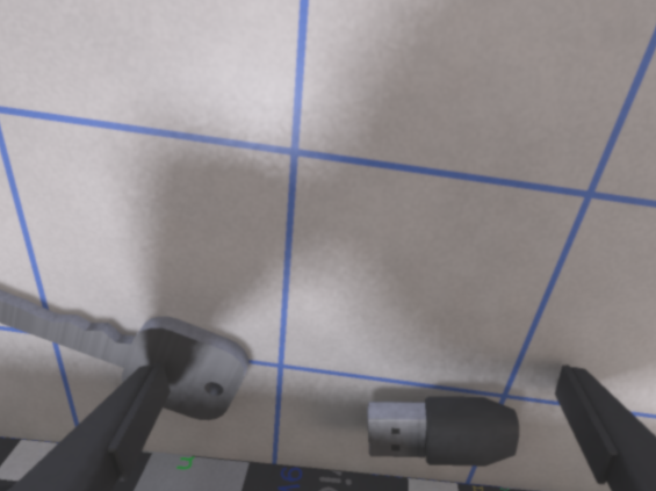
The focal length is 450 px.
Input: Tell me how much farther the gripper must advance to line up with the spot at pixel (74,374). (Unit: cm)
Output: approximately 0.6 cm
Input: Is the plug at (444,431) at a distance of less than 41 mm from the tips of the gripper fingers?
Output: yes
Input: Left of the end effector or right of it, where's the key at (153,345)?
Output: left
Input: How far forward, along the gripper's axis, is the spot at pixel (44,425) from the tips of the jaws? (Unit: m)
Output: approximately 0.007 m
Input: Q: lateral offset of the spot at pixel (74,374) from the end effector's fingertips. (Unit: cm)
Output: left by 6.2 cm
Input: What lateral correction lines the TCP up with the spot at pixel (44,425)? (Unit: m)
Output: left by 0.075 m
